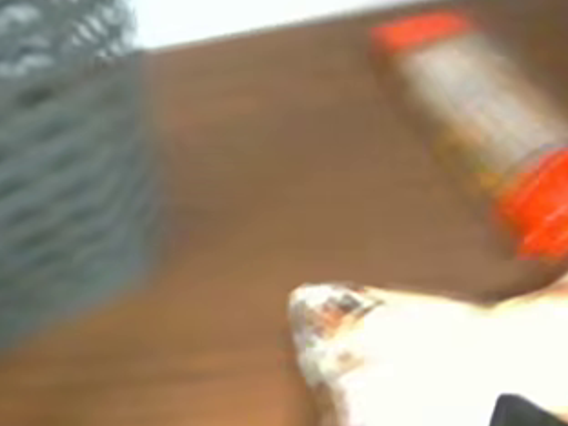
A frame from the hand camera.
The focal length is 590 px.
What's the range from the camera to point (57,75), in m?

about 0.265 metres

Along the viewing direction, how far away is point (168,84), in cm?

about 59.5 centimetres

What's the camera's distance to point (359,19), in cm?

about 65.5 centimetres

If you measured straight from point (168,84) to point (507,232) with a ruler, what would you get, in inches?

about 13.5 inches

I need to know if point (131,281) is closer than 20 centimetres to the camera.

no

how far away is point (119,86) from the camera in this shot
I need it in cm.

about 30.3 centimetres

